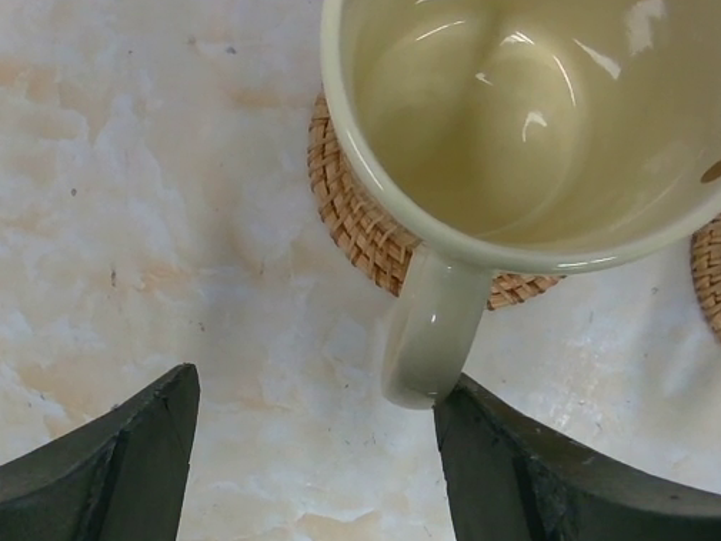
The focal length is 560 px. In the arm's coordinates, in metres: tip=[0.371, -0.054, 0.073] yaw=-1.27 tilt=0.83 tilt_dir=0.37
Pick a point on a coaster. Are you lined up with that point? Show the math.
Coaster: at (377, 244)
Going straight down, the gripper lands at: (329, 356)
Error right in the image ≈ 0.018 m
Error up in the image ≈ 0.040 m
Image right, in the arm's axes = (cos(yaw), sin(yaw)) = (cos(-1.27), sin(-1.27)) = (0.296, -0.955)
Image up, in the arm's axes = (-sin(yaw), cos(yaw)) = (0.955, 0.296)
Move = error right · image right + error up · image up = 0.018 · (0.296, -0.955) + 0.040 · (0.955, 0.296) = (0.044, -0.005) m
New position = tip + move = (0.371, -0.054) + (0.044, -0.005) = (0.415, -0.059) m
Distance to move = √(0.044² + (-0.005)²) = 0.044 m
Lined up (within 0.02 m)? 0.044 ≥ 0.02, so no
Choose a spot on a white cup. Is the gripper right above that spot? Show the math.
White cup: at (663, 42)
Going straight down, the gripper lands at: (329, 356)
Error right in the image ≈ 0.080 m
Error up in the image ≈ 0.080 m
Image right, in the arm's axes = (cos(yaw), sin(yaw)) = (cos(-1.27), sin(-1.27)) = (0.296, -0.955)
Image up, in the arm's axes = (-sin(yaw), cos(yaw)) = (0.955, 0.296)
Move = error right · image right + error up · image up = 0.080 · (0.296, -0.955) + 0.080 · (0.955, 0.296) = (0.100, -0.053) m
New position = tip + move = (0.371, -0.054) + (0.100, -0.053) = (0.471, -0.107) m
Distance to move = √(0.100² + (-0.053)²) = 0.113 m
Lined up (within 0.02 m)? 0.113 ≥ 0.02, so no
